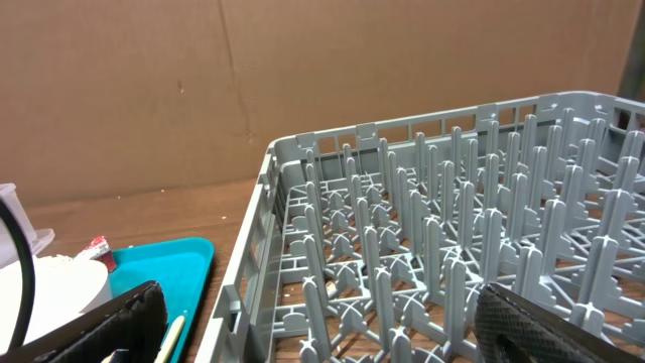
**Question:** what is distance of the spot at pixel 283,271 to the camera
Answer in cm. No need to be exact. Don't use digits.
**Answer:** Thirty-seven centimetres.

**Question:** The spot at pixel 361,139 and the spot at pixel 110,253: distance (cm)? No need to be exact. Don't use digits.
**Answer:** Thirty-eight centimetres.

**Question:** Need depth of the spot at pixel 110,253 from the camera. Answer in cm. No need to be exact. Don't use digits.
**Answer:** Forty-three centimetres.

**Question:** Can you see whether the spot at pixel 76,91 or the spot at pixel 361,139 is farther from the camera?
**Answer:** The spot at pixel 76,91.

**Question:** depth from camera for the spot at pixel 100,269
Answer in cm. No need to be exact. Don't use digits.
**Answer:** Thirty-six centimetres.

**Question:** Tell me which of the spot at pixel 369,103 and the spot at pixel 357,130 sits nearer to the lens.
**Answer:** The spot at pixel 357,130.

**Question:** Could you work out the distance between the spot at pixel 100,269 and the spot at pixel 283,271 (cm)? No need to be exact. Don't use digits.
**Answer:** Twenty centimetres.

